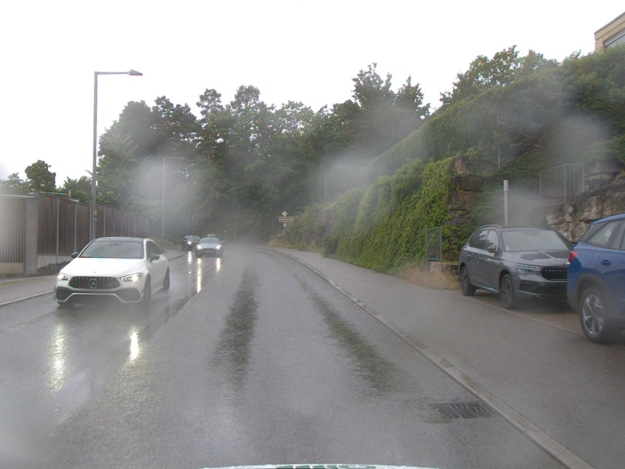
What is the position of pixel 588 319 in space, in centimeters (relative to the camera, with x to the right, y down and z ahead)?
(371, 109, 859)

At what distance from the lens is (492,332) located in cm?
935

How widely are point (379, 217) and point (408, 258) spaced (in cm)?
575

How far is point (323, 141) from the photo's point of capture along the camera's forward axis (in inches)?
3109

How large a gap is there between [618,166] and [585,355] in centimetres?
1122

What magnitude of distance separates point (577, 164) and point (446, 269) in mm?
4091

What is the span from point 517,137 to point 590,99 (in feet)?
7.08

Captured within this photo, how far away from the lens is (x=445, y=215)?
19.1 meters

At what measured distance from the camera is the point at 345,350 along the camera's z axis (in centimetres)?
834

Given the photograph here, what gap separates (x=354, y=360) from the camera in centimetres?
775

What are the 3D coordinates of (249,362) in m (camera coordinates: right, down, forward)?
(-0.75, 1.46, 7.55)

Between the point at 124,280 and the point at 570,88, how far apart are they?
527 inches

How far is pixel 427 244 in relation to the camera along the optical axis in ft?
63.0

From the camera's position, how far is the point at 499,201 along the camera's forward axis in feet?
61.0

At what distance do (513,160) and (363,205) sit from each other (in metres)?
9.79

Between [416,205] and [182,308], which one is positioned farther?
[416,205]

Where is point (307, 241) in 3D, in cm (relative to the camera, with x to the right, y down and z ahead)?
(-47, 56, 5323)

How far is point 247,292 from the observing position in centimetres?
1667

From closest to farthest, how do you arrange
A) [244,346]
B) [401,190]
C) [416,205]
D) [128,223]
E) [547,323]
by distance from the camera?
[244,346] < [547,323] < [416,205] < [401,190] < [128,223]

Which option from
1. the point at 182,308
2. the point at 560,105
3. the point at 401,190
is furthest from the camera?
the point at 401,190

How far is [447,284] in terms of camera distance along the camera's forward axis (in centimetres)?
1639

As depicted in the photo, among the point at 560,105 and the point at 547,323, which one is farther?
the point at 560,105

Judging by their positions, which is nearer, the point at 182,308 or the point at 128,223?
the point at 182,308
